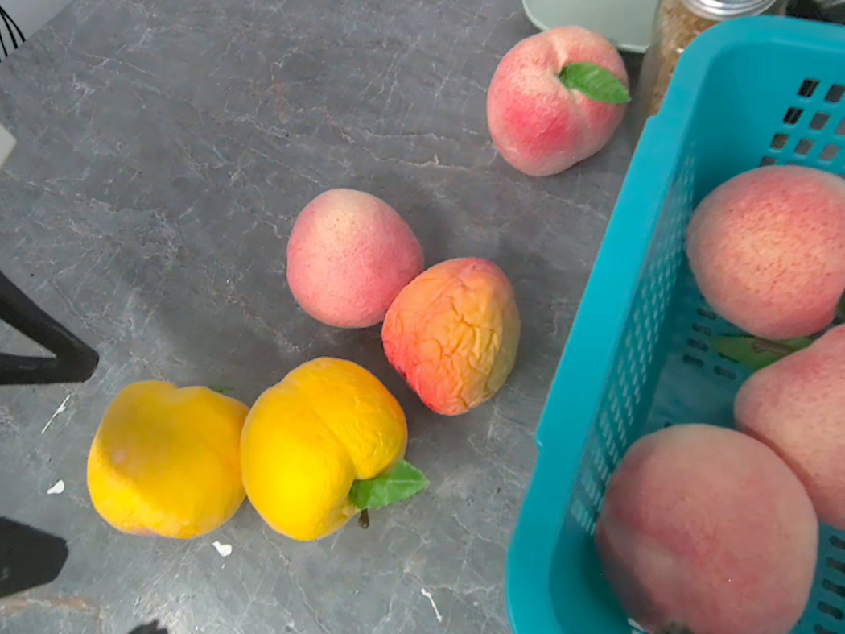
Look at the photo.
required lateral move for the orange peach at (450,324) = Right.
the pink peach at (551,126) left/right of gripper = Right.
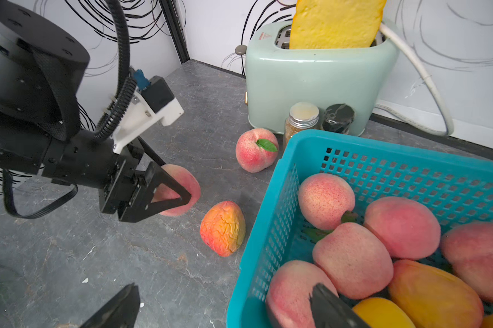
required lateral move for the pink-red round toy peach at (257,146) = Right.
